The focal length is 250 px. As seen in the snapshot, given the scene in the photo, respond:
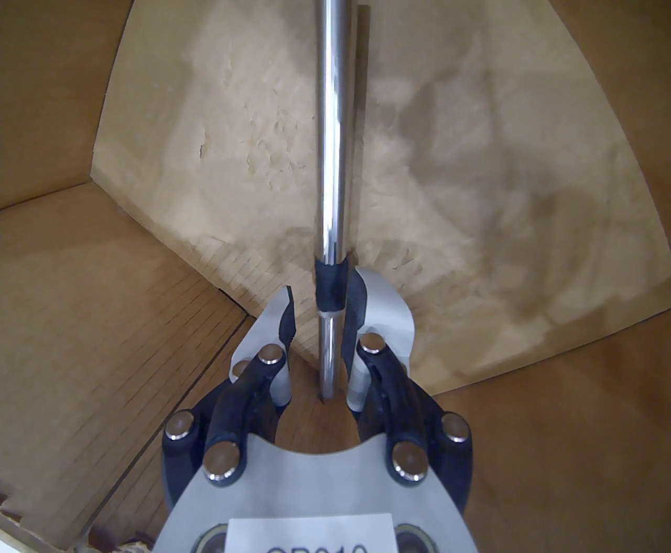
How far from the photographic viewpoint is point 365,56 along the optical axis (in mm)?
93

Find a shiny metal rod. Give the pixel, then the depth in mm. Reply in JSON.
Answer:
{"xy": [332, 158], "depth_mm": 94}

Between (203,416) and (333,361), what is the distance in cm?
10.1

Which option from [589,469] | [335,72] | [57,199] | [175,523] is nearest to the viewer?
[175,523]

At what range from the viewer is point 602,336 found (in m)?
0.13

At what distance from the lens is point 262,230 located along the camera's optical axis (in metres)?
0.15

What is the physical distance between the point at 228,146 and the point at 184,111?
0.03m

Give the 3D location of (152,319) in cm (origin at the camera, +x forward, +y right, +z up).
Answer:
(14.9, -10.4, -2.4)

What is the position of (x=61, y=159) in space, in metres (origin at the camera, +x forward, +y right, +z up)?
(0.130, -0.150, 0.069)

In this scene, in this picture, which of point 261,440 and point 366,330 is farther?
point 366,330

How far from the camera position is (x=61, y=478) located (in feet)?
0.31

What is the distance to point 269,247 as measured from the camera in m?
0.16

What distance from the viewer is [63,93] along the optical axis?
104mm

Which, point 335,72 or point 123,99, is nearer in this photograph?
point 335,72

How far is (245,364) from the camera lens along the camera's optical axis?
0.288 ft

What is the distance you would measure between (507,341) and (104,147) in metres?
0.27

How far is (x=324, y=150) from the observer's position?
0.09 m

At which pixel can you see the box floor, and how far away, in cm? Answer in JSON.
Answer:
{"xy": [95, 324], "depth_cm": 13.2}

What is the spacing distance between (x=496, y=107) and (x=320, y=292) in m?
0.11
